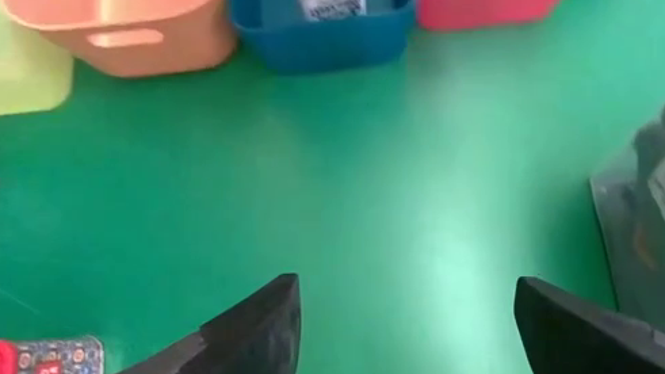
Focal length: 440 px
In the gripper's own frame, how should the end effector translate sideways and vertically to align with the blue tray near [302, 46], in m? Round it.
left 0.06; up 0.06
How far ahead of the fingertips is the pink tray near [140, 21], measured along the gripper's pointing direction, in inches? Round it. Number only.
8
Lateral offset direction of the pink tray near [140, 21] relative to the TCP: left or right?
left
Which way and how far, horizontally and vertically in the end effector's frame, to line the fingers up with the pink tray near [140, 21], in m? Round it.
left 0.15; up 0.08
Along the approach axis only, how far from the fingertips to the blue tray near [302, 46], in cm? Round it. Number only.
23
